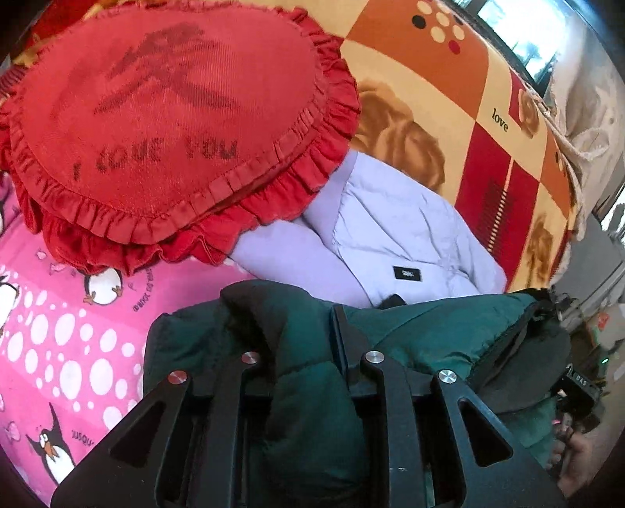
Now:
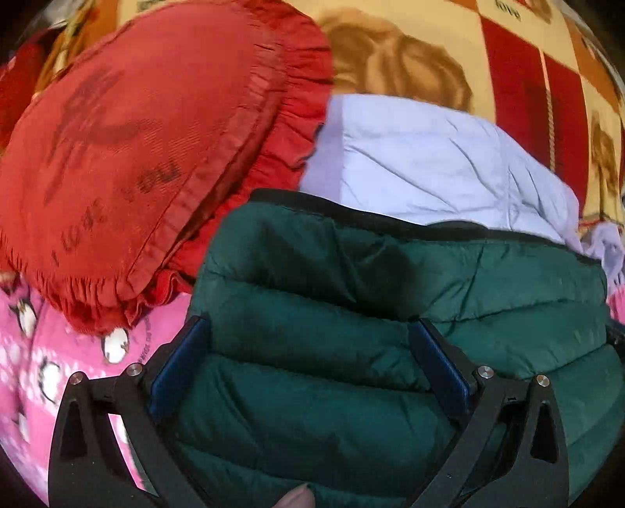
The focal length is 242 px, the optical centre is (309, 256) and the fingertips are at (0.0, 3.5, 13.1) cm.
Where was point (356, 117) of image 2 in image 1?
[362, 172]
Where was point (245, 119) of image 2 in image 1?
[292, 140]
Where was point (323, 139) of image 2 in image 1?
[334, 178]
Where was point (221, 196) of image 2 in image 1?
[251, 190]
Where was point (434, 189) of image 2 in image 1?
[399, 240]
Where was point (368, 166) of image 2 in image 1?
[359, 209]
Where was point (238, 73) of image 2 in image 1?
[298, 101]
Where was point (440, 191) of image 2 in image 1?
[403, 243]
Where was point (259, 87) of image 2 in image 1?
[308, 120]
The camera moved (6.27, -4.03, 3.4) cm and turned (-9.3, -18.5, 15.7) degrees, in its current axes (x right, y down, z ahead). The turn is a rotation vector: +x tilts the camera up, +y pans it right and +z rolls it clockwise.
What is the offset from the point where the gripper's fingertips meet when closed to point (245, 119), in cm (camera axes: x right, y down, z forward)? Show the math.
Match in image 1: (292, 140)
Lens distortion: large, but it has little effect on this depth
With the camera's turn undone = (292, 140) rotated by (9.3, 18.5, -15.7) degrees = (332, 85)
Parallax in x = 332 - 245 = 87 px
Pixels from centre = 332 - 309 = 23 px
Depth = (focal length * move right - pixels from centre * move ahead) / parallax = (242 * 6.27 - 23 * 3.4) / 87 = (1517.34 - 78.2) / 87 = 1439.14 / 87 = 16.5 cm
Right of the camera ~ -5.2 cm
Down from the camera ~ -10.8 cm
Offset = (right, down, depth) - fingertips = (-5.2, -10.8, 16.5) - (0.0, 3.5, 13.1) = (-5.2, -14.3, 3.4) cm
Is that point where the fingertips would close? no
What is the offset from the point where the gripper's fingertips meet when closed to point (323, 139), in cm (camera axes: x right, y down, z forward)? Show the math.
Match in image 1: (334, 178)
Lens distortion: small
With the camera's turn undone = (334, 178) rotated by (9.3, 18.5, -15.7) degrees = (390, 107)
Parallax in x = 390 - 323 = 67 px
Pixels from centre = 390 - 309 = 81 px
Depth = (focal length * move right - pixels from centre * move ahead) / parallax = (242 * 6.27 - 81 * 3.4) / 67 = (1517.34 - 275.4) / 67 = 1241.94 / 67 = 18.5 cm
Right of the camera ~ 1.1 cm
Down from the camera ~ -9.7 cm
Offset = (right, down, depth) - fingertips = (1.1, -9.7, 18.5) - (0.0, 3.5, 13.1) = (1.1, -13.2, 5.4) cm
Is that point where the fingertips would close? no
